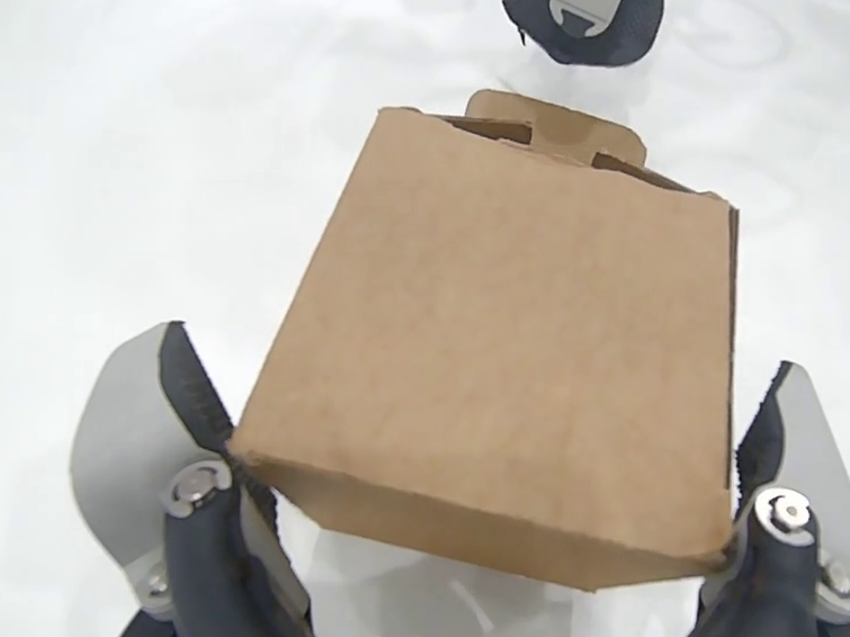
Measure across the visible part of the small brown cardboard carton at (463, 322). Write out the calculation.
Real size ~ 8.0 cm
Edges: (301, 283), (733, 387)
Apparent size = sqrt((733 - 301)**2 + (387 - 283)**2) = 444 px
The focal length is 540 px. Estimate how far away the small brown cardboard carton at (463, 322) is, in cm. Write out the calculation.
Distance = focal length * real size / apparent size = 540 * 8.0 / 444 = 9.7 cm
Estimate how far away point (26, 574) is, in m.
0.133
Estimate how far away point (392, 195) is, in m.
0.108
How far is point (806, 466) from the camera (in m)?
0.092
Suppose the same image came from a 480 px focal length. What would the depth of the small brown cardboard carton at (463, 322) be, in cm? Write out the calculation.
Distance = focal length * real size / apparent size = 480 * 8.0 / 444 = 8.6 cm
